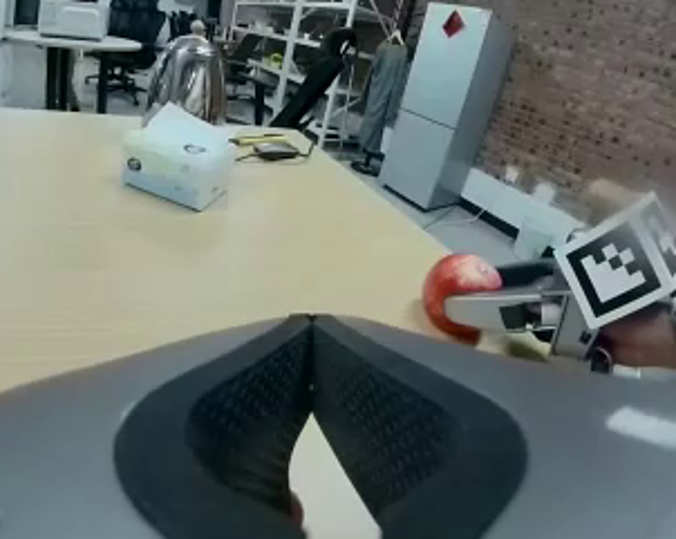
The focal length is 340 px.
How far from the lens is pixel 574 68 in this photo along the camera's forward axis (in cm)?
183.9

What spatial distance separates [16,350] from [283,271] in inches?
10.12

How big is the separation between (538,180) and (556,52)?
0.95 meters

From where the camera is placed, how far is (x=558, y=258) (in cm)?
23.9

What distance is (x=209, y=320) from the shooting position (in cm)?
29.4

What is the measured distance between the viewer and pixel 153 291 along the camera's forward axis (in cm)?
29.5

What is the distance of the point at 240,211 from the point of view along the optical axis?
0.45 meters

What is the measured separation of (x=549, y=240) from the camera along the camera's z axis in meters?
2.25

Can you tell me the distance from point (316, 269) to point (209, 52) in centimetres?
41.6

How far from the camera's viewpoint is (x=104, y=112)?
198.5cm

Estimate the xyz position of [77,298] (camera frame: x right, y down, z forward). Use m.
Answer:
(-0.221, 0.039, 0.255)

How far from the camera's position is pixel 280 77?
11.039 feet

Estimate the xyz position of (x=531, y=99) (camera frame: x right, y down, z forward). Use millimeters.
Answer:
(1488, -1161, 2136)

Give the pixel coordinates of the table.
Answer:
(32, 242)

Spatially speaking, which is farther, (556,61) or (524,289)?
(556,61)

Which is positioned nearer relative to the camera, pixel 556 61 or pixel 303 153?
pixel 303 153

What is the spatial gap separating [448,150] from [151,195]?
221.1cm

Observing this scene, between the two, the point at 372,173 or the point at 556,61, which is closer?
the point at 556,61
